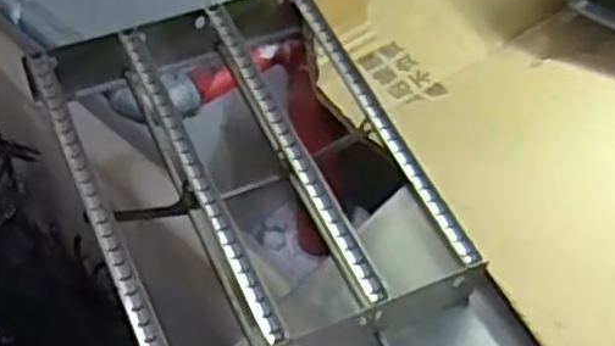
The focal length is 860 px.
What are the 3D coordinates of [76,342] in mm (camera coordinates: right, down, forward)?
(-288, 212, 1062)

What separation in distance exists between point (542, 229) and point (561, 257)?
3.2cm

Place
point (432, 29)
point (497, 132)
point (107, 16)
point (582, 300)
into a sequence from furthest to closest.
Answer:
point (107, 16) → point (432, 29) → point (497, 132) → point (582, 300)

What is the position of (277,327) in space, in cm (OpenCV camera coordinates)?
(-2.0, 10.1, 56.0)

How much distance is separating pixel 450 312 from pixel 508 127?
21.1cm

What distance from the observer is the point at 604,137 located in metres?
0.74

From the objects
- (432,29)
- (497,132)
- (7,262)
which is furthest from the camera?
(7,262)

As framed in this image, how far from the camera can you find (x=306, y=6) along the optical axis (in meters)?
0.73

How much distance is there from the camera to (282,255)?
3.339ft

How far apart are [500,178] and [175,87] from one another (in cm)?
29.0

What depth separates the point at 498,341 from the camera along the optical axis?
0.61 m

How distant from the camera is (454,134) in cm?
76.5

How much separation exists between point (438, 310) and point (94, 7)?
25.91 inches

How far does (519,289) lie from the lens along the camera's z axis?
2.077ft

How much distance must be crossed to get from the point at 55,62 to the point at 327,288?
277mm

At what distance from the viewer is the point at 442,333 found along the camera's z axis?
0.62m

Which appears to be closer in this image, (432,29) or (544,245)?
(544,245)

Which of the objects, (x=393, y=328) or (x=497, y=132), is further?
(x=497, y=132)

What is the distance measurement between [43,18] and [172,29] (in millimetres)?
178

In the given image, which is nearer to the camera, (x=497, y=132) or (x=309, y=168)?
(x=309, y=168)

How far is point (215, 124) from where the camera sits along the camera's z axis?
93.2 cm

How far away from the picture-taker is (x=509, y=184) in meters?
0.72

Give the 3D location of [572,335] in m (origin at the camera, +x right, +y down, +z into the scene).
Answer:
(0.185, 0.114, 0.602)
